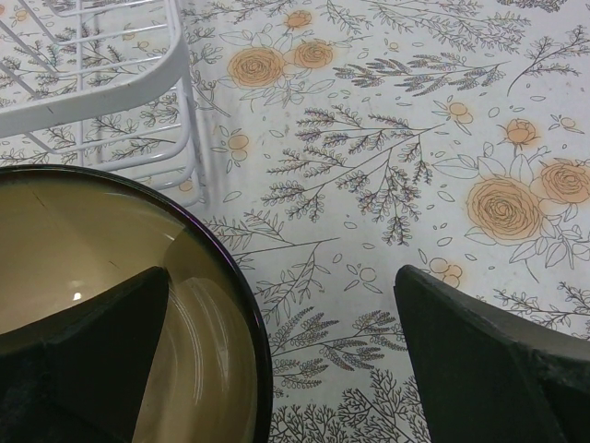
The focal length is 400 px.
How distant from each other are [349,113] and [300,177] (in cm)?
5.7

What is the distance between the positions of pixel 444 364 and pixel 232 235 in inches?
5.44

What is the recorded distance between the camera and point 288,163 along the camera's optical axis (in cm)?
23.8

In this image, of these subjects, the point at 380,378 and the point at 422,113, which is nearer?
the point at 380,378

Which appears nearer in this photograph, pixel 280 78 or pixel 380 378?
pixel 380 378

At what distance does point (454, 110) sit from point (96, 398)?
243 millimetres

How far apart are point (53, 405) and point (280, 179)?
0.570 feet

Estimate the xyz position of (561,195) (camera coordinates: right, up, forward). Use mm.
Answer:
(146, 14, 222)

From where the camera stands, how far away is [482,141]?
240 mm

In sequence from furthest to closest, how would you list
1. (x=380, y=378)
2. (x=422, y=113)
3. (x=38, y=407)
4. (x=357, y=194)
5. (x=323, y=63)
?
(x=323, y=63), (x=422, y=113), (x=357, y=194), (x=380, y=378), (x=38, y=407)

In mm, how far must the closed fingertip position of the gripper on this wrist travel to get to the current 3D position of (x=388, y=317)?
74

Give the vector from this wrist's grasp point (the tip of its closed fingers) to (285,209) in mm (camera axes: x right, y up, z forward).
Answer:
(0, 26, 75)

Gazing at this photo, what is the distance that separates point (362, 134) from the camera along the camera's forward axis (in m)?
0.25

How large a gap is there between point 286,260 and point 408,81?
0.484 ft

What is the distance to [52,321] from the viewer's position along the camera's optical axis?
0.300 ft

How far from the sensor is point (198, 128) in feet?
0.83

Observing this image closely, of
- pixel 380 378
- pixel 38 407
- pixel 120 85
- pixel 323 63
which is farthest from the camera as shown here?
pixel 323 63

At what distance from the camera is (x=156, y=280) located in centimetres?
13.5

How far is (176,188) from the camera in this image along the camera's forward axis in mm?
234

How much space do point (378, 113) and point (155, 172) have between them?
0.14 m

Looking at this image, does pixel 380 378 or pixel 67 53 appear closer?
pixel 380 378

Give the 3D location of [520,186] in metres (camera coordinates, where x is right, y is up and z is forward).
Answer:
(0.126, 0.019, 0.225)

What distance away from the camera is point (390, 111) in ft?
0.83

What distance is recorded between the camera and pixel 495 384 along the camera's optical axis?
80 millimetres

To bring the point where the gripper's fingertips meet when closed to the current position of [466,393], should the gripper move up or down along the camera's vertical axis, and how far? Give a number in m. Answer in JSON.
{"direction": "down", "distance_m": 0.020}

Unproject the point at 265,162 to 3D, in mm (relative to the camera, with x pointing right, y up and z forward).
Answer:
(-18, 35, 239)

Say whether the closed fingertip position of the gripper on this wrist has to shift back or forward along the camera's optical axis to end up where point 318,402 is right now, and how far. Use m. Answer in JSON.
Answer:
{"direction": "forward", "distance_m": 0.030}
